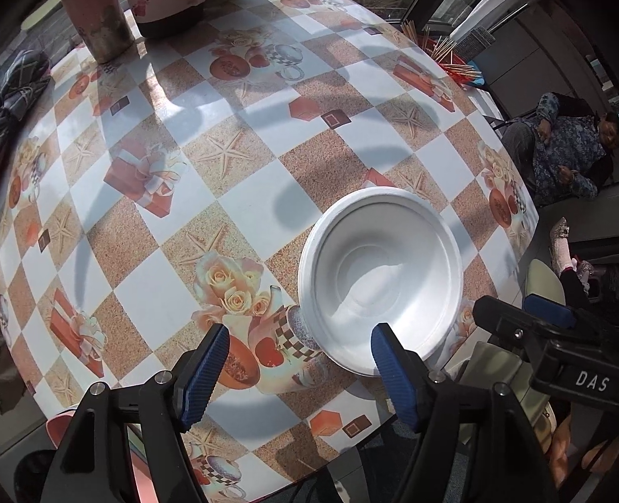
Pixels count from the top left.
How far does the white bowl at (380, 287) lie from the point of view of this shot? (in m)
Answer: 0.197 m.
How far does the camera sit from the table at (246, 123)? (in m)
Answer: About 0.198 m.
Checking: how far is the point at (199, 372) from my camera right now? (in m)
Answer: Roughly 0.074 m.
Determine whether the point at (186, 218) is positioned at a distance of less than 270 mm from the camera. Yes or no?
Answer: yes
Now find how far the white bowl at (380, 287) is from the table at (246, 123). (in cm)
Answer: That's roughly 18.6 cm.
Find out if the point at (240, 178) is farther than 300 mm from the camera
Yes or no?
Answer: no
